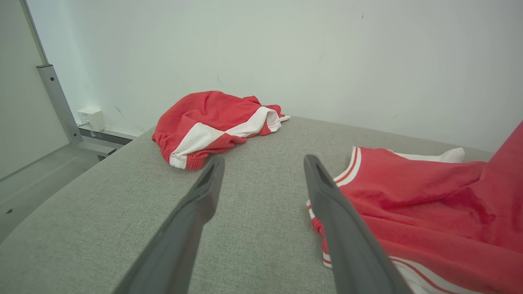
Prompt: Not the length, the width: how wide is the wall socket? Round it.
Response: 10 cm

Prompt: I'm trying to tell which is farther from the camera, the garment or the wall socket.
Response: the wall socket

